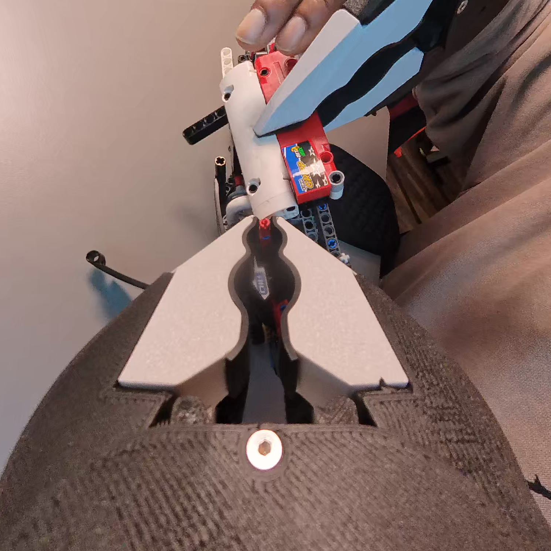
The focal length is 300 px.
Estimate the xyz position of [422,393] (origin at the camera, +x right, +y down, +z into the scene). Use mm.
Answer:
(31, 24, 67)

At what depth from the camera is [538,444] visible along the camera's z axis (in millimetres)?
234

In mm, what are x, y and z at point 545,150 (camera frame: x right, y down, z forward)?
(255, -121, 278)

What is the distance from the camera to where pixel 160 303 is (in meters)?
0.085

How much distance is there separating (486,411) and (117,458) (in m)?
0.070

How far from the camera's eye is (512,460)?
2.27 inches

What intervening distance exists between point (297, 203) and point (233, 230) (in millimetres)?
45

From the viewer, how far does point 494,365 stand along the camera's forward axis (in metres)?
0.268

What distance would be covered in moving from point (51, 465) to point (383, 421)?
0.061 metres

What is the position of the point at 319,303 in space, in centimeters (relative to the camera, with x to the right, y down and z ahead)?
(1.2, 0.7, 8.7)

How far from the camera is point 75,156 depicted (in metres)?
0.172

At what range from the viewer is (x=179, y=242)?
210mm

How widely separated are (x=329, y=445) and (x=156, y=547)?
0.029m

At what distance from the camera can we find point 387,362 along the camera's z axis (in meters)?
0.072

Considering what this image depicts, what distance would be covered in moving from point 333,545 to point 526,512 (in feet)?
0.106

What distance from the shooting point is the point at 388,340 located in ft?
0.253

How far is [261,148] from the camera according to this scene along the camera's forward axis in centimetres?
14.8
